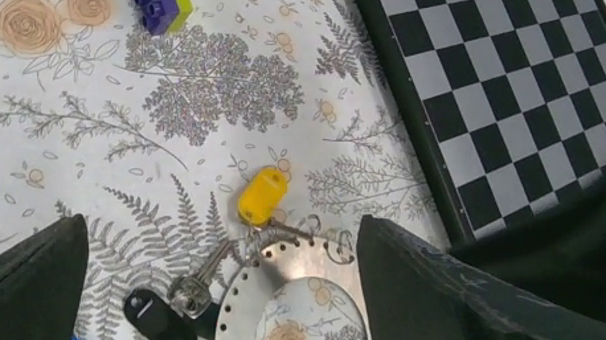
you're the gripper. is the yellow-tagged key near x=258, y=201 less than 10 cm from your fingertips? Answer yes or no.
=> no
